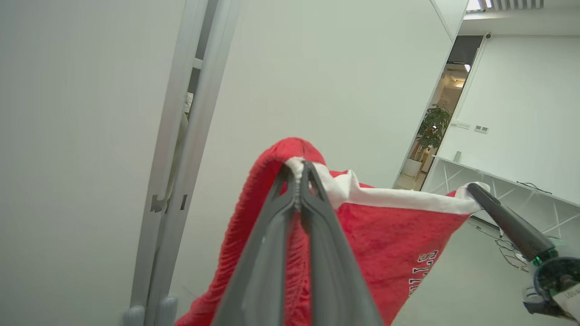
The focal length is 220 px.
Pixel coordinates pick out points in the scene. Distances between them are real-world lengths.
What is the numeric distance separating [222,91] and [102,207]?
0.281 metres

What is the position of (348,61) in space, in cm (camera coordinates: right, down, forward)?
(15.5, -25.0, 58.5)

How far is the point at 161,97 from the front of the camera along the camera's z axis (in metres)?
0.353

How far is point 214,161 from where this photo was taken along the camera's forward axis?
1.468 ft

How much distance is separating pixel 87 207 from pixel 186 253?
0.703ft

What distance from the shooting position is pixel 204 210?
469 mm

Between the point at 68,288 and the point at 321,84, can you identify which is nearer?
the point at 68,288

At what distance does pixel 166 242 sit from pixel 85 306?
173 mm

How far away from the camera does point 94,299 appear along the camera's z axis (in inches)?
15.09

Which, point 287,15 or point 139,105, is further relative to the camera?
point 287,15

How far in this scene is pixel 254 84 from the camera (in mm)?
444

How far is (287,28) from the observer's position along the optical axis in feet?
1.467

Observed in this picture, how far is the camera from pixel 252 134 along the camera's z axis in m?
0.478

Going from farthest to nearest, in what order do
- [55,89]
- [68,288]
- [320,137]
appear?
[320,137]
[68,288]
[55,89]

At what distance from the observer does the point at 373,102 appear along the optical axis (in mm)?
713

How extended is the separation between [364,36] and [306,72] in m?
0.221

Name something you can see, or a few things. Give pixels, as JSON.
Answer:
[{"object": "garment", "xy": [389, 231]}, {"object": "potted plant", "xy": [430, 131]}]

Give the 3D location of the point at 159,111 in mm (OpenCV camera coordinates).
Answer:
(-215, -73, 358)
